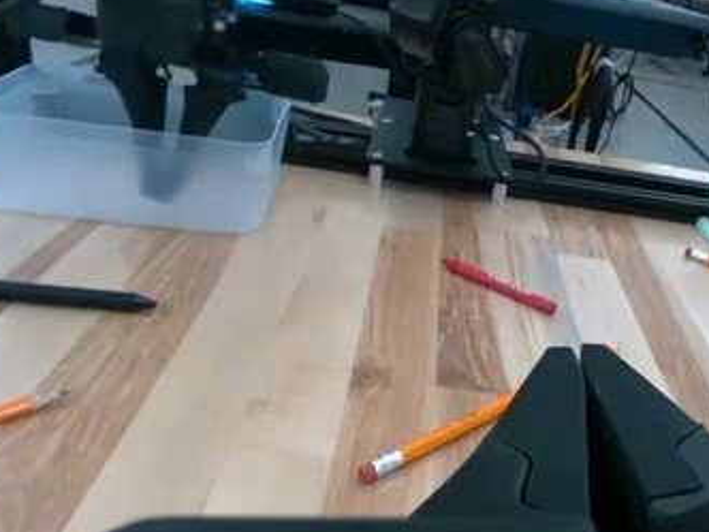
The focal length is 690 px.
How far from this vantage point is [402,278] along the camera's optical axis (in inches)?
18.00

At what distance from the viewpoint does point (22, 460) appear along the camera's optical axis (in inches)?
11.86

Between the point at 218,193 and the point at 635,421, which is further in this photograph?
the point at 218,193

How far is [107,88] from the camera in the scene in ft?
1.85

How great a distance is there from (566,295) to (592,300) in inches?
0.70

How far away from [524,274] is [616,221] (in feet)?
0.52

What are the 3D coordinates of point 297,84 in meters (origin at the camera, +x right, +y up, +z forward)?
(-0.034, 0.117, 0.461)

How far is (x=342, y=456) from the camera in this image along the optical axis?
0.31 m

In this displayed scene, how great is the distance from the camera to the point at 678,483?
58mm

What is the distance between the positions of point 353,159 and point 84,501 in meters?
0.39

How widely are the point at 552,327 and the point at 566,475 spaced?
1.212ft

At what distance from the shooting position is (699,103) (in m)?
4.25

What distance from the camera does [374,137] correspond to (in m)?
0.63

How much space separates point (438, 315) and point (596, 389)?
0.34 metres

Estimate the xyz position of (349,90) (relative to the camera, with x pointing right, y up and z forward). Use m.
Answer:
(-0.003, 0.237, 0.959)

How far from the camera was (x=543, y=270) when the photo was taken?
48.7 cm

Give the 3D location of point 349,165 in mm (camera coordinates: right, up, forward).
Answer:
(-2, 87, 612)

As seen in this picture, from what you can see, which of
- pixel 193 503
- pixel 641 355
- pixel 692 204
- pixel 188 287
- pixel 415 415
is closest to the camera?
pixel 193 503

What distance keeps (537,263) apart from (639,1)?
0.66 meters

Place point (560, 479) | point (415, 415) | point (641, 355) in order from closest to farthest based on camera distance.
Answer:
point (560, 479), point (415, 415), point (641, 355)

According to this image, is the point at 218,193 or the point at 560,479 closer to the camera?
the point at 560,479

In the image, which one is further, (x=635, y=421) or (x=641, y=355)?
(x=641, y=355)

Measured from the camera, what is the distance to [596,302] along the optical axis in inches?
17.75
